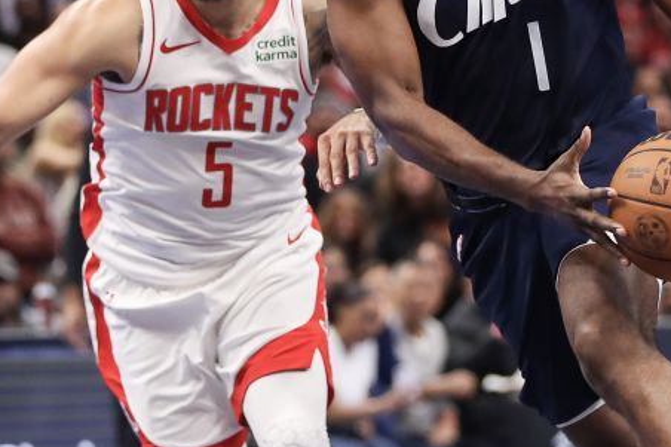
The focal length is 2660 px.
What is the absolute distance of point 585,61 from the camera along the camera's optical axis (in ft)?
21.0

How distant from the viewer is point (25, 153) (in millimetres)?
14060

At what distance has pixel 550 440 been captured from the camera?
44.3ft

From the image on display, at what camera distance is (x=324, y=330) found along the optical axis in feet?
22.6

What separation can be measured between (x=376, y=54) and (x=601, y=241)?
735 millimetres

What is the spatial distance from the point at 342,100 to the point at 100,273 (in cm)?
843

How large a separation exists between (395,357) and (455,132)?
296 inches

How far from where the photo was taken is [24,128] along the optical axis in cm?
668

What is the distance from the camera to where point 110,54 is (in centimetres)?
675

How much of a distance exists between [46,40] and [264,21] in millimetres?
575

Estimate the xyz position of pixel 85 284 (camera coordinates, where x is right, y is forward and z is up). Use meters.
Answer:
(-0.68, 7.27, -0.17)

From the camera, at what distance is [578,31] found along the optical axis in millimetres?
6382

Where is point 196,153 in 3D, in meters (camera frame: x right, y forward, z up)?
(-0.36, 6.90, 0.18)

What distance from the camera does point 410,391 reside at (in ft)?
44.4

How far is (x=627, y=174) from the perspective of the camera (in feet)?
19.6

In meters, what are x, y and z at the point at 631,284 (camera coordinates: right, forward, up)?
(0.70, 6.23, -0.14)

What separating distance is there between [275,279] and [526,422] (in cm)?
701

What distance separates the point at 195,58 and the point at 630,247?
143 cm
